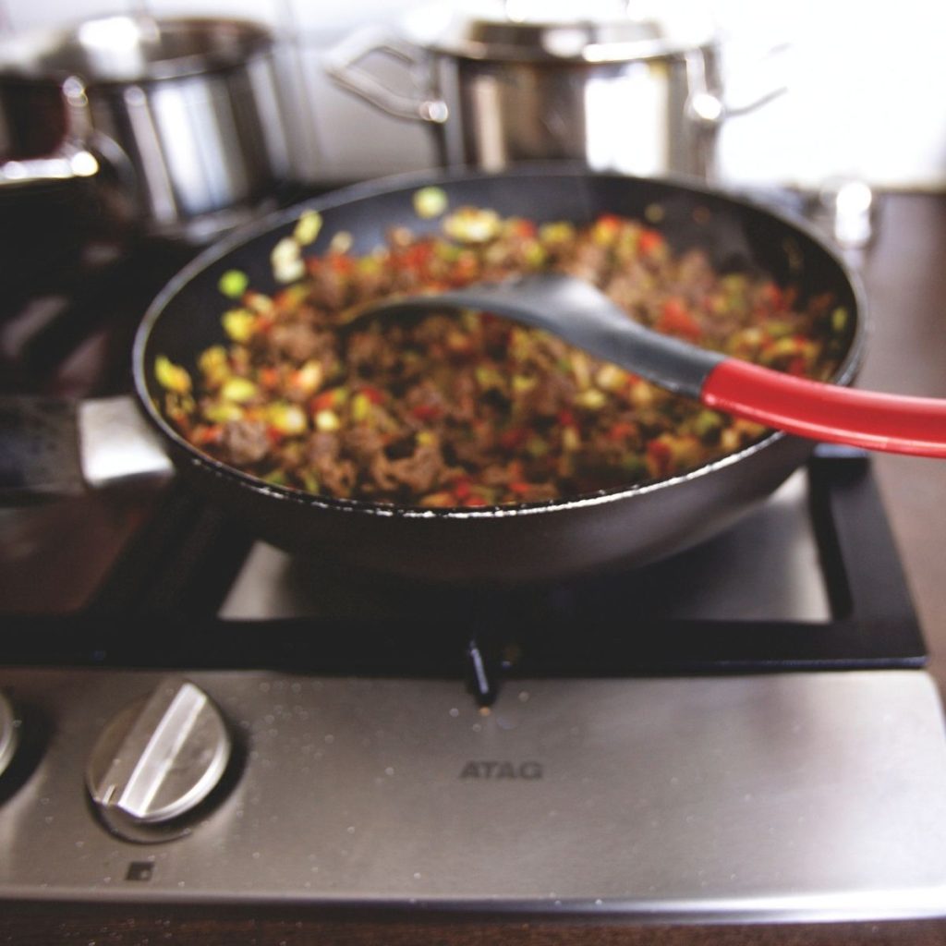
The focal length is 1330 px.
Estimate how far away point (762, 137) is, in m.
0.717
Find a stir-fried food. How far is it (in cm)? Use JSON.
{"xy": [477, 364], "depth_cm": 54.0}
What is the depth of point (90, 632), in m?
0.454
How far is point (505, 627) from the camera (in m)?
0.439
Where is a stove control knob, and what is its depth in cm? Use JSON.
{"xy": [159, 762], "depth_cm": 39.9}
